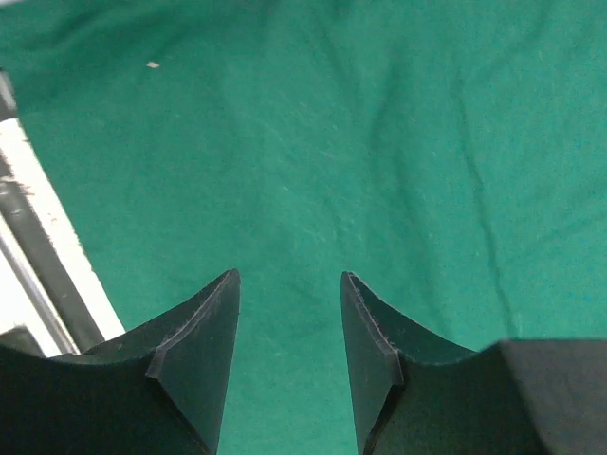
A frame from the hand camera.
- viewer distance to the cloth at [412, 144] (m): 0.271
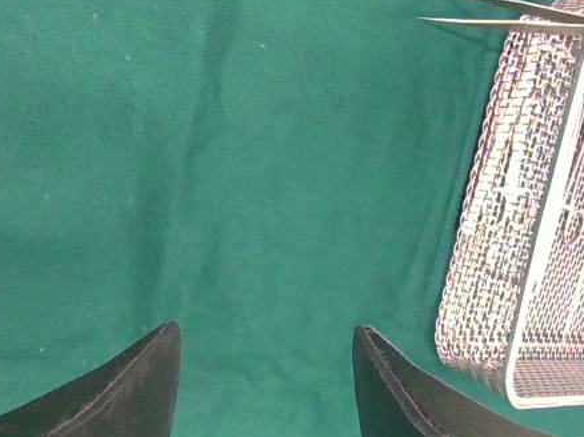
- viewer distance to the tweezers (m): 0.291
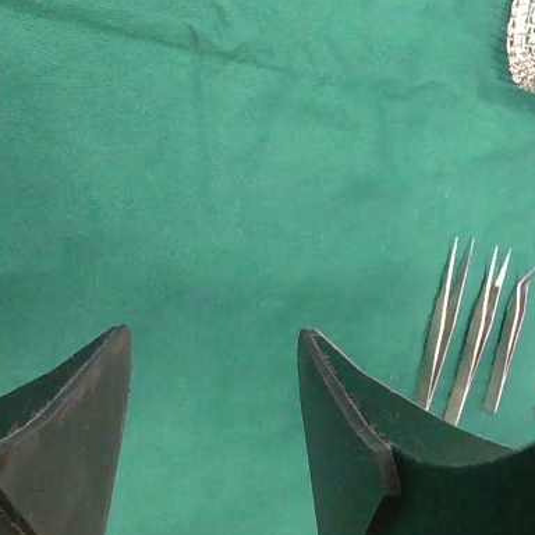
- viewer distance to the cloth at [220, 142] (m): 0.223
